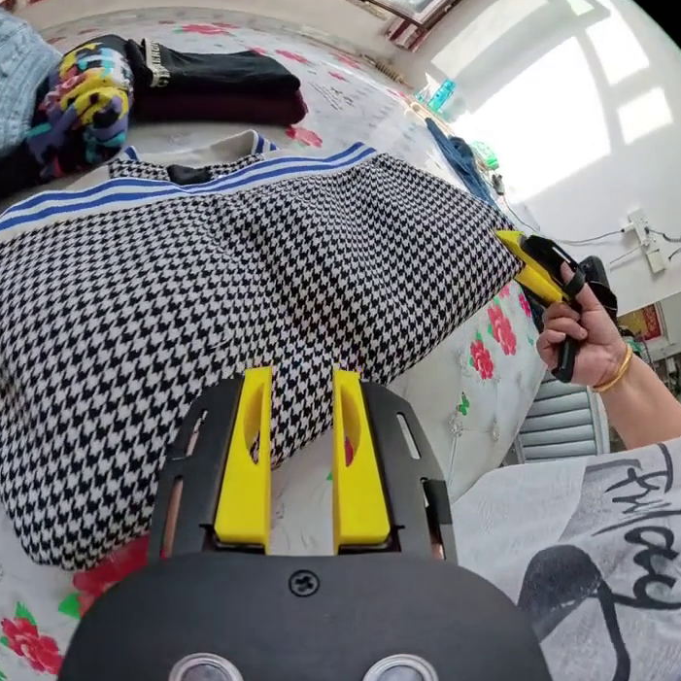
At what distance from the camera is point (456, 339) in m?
0.48

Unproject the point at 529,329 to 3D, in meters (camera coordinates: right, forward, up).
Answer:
(0.586, 0.740, 0.046)

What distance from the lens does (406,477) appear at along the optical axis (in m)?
0.07

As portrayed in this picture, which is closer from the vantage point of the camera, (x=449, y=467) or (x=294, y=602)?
(x=294, y=602)

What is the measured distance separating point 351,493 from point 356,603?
0.03 metres

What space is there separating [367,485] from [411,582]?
3.1cm

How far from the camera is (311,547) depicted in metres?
0.22

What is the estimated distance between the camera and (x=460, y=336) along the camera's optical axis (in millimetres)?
493

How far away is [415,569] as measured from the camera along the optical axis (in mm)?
45

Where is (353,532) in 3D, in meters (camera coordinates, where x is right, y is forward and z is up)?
(0.004, 0.058, -0.048)

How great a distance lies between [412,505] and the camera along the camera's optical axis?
6.6 cm

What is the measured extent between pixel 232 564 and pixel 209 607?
0.42 inches

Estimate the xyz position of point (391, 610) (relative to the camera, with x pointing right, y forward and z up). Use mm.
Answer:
(12, 36, -52)

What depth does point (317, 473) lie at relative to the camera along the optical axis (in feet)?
0.83

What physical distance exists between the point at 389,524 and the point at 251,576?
37 mm

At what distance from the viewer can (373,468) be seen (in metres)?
0.08

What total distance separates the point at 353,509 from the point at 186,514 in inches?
1.77

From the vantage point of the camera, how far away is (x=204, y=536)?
0.166 feet
